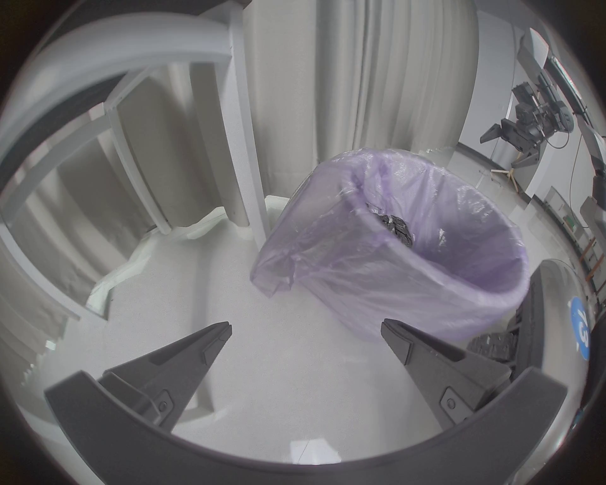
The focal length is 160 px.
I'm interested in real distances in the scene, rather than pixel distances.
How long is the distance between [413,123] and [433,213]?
0.874 meters

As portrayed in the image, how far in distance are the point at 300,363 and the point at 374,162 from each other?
32.5 centimetres

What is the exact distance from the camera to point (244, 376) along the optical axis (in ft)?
0.711

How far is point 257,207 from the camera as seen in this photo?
0.803 feet

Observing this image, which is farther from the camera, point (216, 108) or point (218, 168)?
point (218, 168)

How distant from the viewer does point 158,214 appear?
0.380 metres

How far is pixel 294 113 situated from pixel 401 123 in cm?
62.8

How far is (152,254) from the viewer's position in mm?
372

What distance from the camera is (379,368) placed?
222mm

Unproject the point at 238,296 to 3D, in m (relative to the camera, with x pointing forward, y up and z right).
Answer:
(0.311, -0.110, -0.131)

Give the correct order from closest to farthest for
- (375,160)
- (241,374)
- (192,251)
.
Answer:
(375,160) < (241,374) < (192,251)

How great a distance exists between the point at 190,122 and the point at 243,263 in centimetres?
36.3

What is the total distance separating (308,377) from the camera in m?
0.220

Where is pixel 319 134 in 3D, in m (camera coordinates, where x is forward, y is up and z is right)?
(0.426, 0.321, 0.049)

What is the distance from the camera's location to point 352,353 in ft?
0.795

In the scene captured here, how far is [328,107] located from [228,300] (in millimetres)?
529

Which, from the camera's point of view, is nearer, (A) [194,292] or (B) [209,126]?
(B) [209,126]

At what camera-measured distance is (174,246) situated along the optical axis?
39.5 centimetres

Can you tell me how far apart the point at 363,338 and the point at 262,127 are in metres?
0.512

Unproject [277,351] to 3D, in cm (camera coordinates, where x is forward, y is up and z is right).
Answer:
(24.7, -18.7, -4.3)

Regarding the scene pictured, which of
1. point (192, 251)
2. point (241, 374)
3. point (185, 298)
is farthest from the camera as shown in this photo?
point (192, 251)

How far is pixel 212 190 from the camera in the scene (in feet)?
1.364

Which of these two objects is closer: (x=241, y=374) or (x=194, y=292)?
(x=241, y=374)
